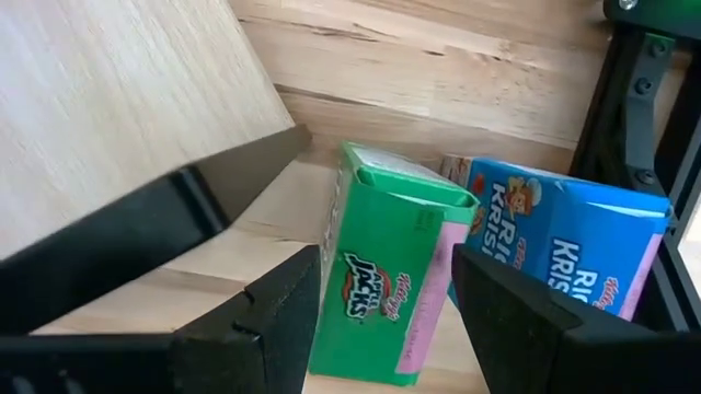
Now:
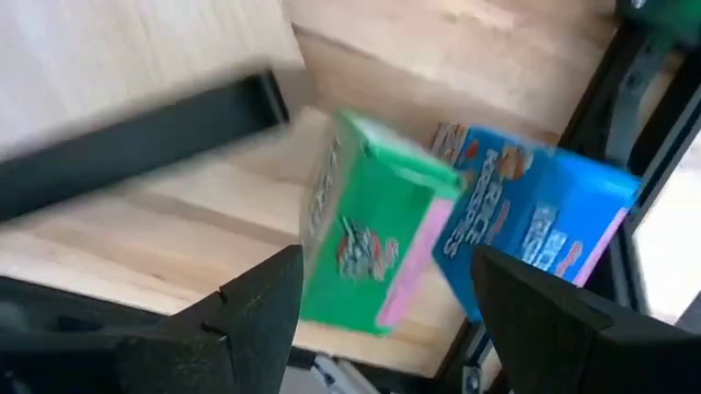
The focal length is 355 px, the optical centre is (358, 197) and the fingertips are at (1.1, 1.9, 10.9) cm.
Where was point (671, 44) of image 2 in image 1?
[673, 41]
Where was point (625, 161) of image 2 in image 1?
[650, 170]
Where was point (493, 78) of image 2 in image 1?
[491, 104]
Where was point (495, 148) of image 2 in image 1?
[501, 181]
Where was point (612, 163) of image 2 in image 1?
[635, 174]
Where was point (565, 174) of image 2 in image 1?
[579, 204]
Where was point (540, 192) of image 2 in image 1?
[556, 226]
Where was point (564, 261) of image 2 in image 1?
[600, 300]
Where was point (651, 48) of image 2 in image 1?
[652, 49]
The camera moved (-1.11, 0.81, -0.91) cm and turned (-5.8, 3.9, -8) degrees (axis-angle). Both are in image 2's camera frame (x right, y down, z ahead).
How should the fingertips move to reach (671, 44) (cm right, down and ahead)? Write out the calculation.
Same point in image 1: (673, 41)
Lens distortion: small
Corrected for the turn = (673, 41) rotated by (5.8, -3.9, 8) degrees = (665, 51)
Disparity in y = 51 - 44 = 7 px, too small to triangulate
Estimated depth ≈ 21.3 cm
Right of the camera ≈ 19.0 cm
Down from the camera ≈ -9.3 cm
From the fingertips = (right, down, depth) - fingertips = (19.0, -9.3, 21.3) - (1.1, 1.9, 10.9) = (17.9, -11.2, 10.4) cm
Between the fingers? no
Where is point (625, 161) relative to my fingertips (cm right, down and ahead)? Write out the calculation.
Same point in image 1: (650, 170)
Lens distortion: small
Corrected for the turn = (650, 170) rotated by (5.8, -3.9, 8) degrees = (617, 174)
Disparity in y = 174 - 161 = 13 px
Pixels from centre = 174 - 197 = -23 px
Depth = (focal length · move down - pixels from centre · move ahead) / disparity = (355 · 0.81 - (-23) · (-0.91)) / 13 = (287.55 - 20.93) / 13 = 266.62 / 13 = 20.5 cm
Right of the camera ≈ 15.6 cm
Down from the camera ≈ -2.1 cm
From the fingertips = (right, down, depth) - fingertips = (15.6, -2.1, 20.5) - (1.1, 1.9, 10.9) = (14.5, -4.0, 9.6) cm
Between the fingers? no
